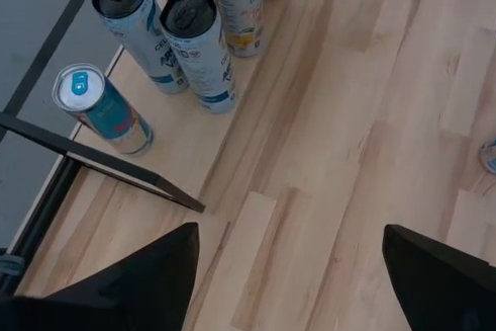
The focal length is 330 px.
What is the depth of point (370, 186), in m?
0.46
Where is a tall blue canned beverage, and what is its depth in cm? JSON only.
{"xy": [190, 18], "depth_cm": 30.1}
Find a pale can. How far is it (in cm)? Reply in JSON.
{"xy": [249, 19], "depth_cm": 39.9}
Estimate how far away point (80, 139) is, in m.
0.45
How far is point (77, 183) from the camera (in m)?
0.47
